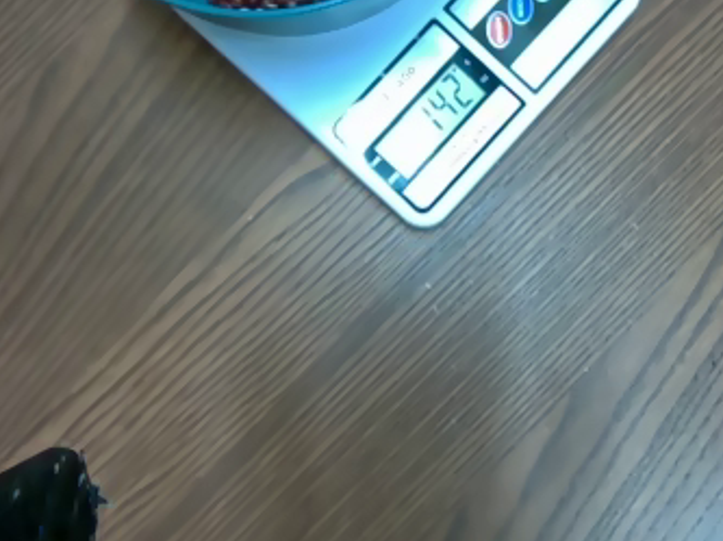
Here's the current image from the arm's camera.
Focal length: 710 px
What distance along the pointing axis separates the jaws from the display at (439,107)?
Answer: Around 23.5 cm.
